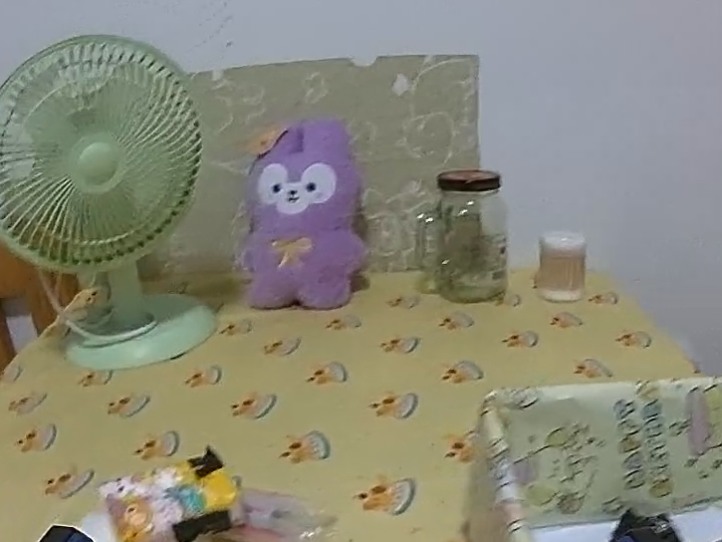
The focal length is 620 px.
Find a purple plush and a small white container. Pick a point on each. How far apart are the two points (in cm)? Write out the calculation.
Purple plush: at (303, 216), depth: about 66.3 cm
Small white container: at (562, 266), depth: about 65.8 cm
Difference in the image plane: about 29.4 cm
Depth difference = 66.3 - 65.8 = 0.5 cm
Total distance = sqrt(difference in the image plane^2 + depth difference^2) = sqrt(29.4^2 + 0.5^2) = 29.4 cm
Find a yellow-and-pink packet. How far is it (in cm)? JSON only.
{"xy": [166, 505], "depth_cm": 31.1}
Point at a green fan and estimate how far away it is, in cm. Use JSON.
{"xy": [97, 191], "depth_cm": 47.7}
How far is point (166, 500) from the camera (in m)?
0.31
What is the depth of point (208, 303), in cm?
73.5
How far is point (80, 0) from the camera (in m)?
0.64
